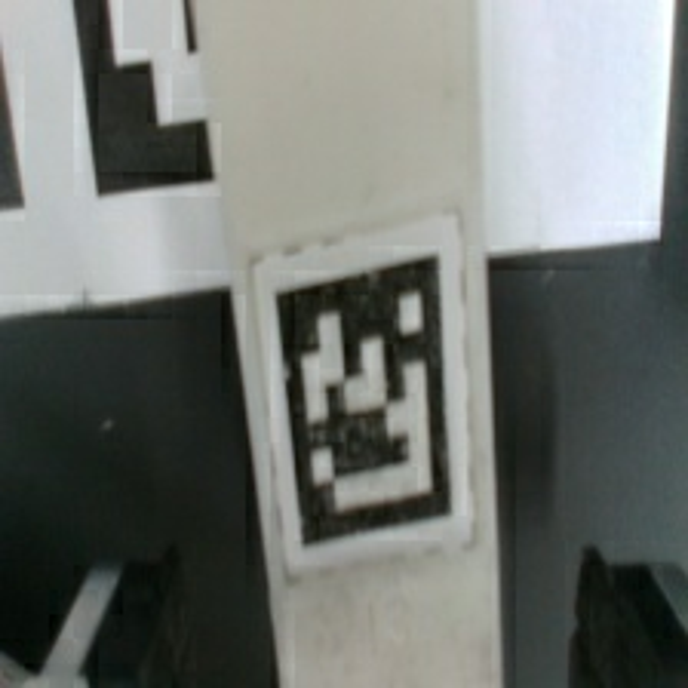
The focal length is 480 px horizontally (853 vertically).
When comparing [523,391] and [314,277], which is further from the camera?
[523,391]

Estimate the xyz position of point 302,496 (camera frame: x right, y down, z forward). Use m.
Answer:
(-0.007, 0.014, 0.078)

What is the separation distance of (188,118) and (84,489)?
0.157 ft

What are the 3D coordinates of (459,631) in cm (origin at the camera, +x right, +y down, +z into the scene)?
(1.8, 2.7, 8.1)

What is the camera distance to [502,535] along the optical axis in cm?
9.8

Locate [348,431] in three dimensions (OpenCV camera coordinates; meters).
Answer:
(0.000, 0.008, 0.076)

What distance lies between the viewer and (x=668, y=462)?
95mm

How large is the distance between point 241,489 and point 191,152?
0.124 feet

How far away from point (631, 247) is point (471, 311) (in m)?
0.036

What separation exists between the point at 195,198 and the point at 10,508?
0.179ft

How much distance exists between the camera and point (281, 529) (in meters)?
0.079

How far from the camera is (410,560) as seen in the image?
0.260 feet

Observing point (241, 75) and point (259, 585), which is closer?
point (241, 75)

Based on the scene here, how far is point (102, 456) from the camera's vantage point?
0.096m

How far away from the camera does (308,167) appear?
0.224 feet

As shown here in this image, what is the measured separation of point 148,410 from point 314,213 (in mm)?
45

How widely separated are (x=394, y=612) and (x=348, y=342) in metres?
0.028

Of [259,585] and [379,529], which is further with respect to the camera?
[259,585]

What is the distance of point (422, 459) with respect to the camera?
7.6 centimetres

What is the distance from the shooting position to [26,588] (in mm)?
102

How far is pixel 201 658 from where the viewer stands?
104 millimetres
